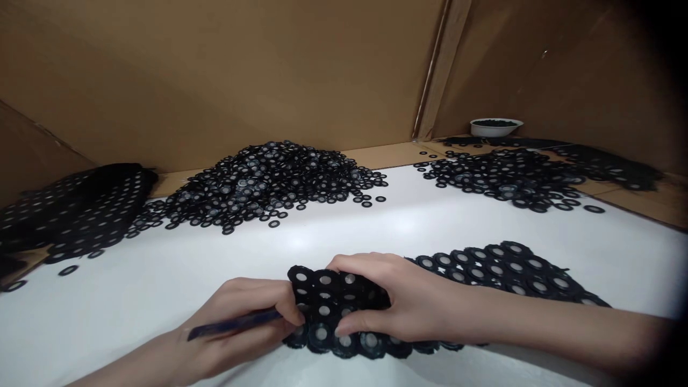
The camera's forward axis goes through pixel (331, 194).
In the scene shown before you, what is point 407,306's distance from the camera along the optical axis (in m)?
0.126

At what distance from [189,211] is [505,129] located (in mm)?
825

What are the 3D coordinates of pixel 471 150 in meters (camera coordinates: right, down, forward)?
(0.362, -0.151, 0.440)

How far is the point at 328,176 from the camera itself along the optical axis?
36.8 centimetres

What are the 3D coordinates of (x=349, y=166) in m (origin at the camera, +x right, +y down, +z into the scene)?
(0.043, -0.088, 0.397)

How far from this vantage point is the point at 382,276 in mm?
135

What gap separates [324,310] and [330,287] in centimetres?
3.4

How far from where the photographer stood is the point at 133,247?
0.624 m

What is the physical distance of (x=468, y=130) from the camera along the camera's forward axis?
0.562 m

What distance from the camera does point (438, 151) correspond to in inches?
18.17

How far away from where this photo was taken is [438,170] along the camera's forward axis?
1.229 ft

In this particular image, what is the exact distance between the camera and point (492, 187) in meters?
0.304

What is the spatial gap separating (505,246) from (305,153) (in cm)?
39.6

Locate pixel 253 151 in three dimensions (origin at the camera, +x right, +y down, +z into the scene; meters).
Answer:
(-0.174, -0.131, 0.382)

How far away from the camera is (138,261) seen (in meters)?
0.614
